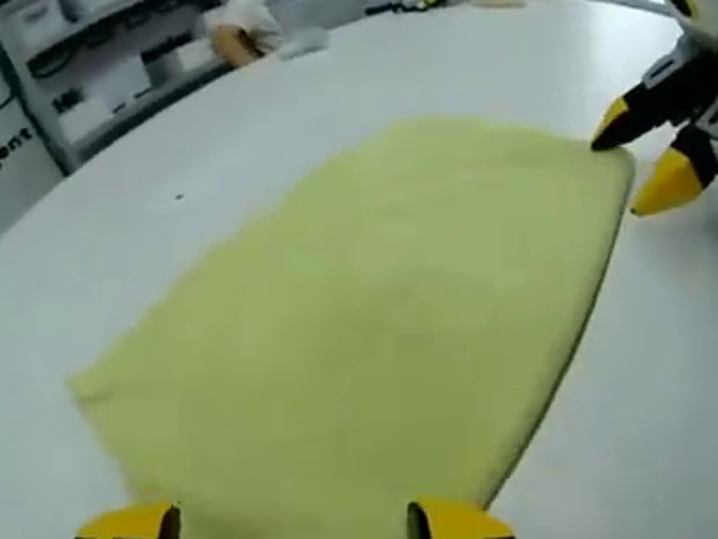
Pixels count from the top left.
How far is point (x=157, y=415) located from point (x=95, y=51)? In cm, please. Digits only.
266.2
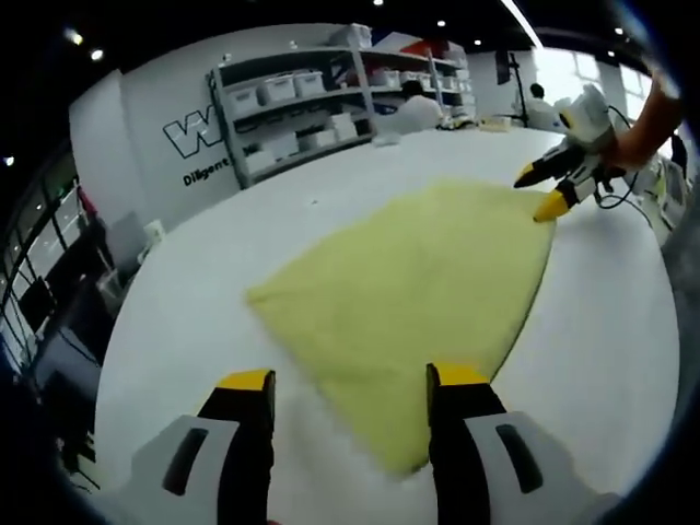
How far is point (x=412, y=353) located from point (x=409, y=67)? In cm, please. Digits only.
410.5
